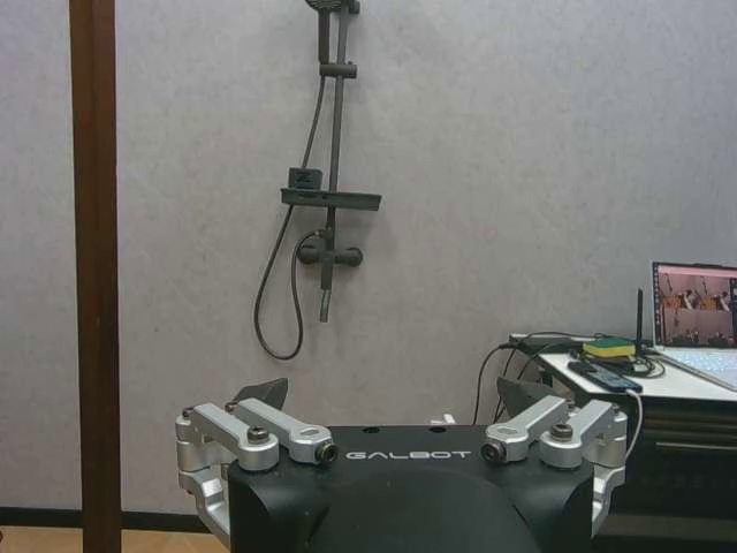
**Quick check: how far is the surface at (261, 318) from the surface at (686, 198) (metres)?**
1.36

**What distance separates the surface at (496, 242) from the surface at (181, 82) (metres)?**
1.05

**What distance is the surface at (203, 243) from the camera at (metres)?**
1.39

**How far away does the surface at (686, 198) sit from the point where this was shot (metres)?**
1.39

**From the camera's point of view, is the surface at (496, 242) more than 0.97 meters away?**
yes

**How much distance separates the camera from the surface at (415, 305) (metres)?**
1.42

**distance from camera to the surface at (261, 318) (metres)?**
1.41

**In this photo, does the surface at (135, 157) lie less than 2 meters from the point the shot was taken from?**
yes

